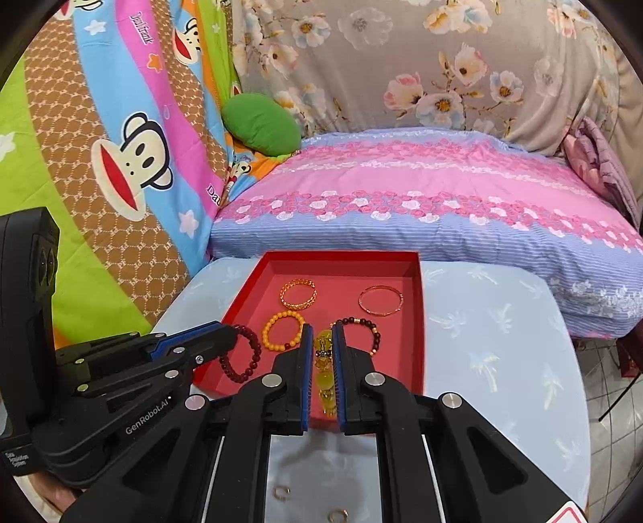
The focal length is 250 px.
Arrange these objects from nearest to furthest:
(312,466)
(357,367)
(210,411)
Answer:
(210,411), (357,367), (312,466)

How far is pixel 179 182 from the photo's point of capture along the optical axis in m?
0.459

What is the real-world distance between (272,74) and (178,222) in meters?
0.853

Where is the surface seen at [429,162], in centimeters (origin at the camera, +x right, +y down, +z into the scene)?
(32.5, -32.9, 65.7)

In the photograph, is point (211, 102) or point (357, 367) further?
point (211, 102)

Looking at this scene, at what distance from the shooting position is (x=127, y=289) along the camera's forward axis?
338 millimetres

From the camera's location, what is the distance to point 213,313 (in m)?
0.380

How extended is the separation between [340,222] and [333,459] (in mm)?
378

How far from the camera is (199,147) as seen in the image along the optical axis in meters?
0.522

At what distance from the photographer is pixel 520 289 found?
11.58 inches

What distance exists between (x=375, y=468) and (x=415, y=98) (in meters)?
1.175

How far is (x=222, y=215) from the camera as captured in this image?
0.581 metres

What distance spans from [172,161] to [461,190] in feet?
2.150

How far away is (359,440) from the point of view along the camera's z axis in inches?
7.98

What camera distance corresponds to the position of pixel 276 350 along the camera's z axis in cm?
30.4

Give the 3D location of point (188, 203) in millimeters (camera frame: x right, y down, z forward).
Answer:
(-297, -148, 478)

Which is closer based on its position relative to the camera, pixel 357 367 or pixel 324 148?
pixel 357 367

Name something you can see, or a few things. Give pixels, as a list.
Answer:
- yellow bead bracelet [325, 374]
- dark red bead bracelet [240, 354]
- red tray [418, 322]
